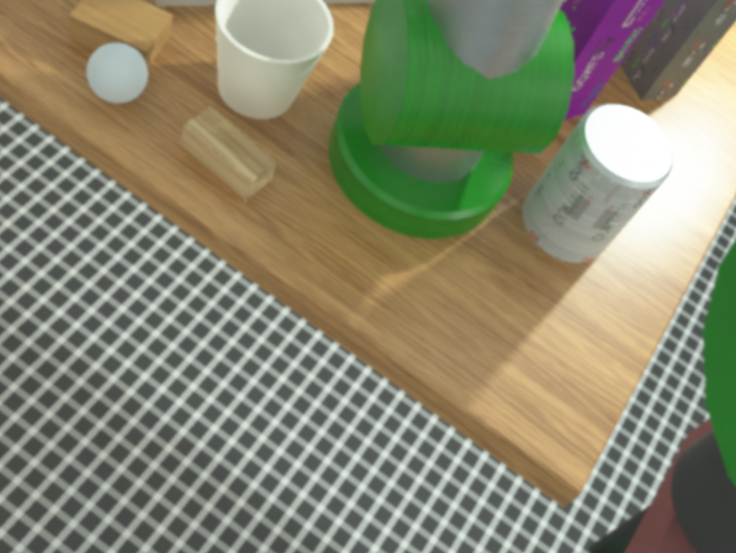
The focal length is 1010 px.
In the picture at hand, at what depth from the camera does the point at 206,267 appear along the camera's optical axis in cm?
173.0

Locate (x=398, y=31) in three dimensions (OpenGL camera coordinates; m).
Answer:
(0.020, 0.158, -0.651)

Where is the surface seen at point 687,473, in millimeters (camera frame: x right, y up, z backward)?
(125, -77, -397)

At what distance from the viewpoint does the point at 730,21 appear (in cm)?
82.8

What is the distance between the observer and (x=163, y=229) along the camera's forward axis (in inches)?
68.70

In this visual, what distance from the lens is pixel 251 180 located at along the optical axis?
0.713m

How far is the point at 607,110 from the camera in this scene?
2.363 ft

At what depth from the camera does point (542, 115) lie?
2.207ft

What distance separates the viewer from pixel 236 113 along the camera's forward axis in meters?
0.770

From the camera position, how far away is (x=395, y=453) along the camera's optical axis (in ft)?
5.425

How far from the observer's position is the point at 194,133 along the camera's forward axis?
0.721m
